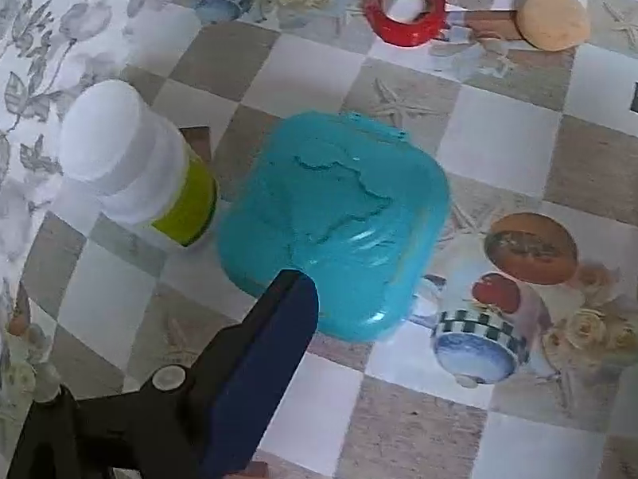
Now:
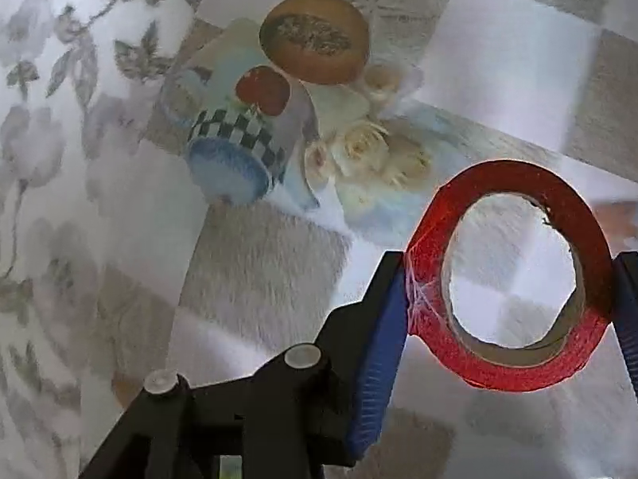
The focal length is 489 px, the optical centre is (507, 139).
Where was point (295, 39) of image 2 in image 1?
out of view
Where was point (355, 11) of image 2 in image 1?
out of view
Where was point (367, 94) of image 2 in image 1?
out of view
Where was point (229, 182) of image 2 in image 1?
[217, 15]
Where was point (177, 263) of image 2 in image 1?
[175, 57]
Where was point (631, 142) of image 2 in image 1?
out of view
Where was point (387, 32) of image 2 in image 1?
out of view
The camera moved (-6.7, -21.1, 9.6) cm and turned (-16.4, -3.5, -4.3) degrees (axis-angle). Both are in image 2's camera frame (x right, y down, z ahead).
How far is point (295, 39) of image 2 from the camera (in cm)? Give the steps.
Match in image 1: out of view, so can't triangulate
Depth by eye ≈ 19.8 cm
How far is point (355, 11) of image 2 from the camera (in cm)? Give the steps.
Match in image 1: out of view, so can't triangulate
Depth by eye ≈ 20.4 cm
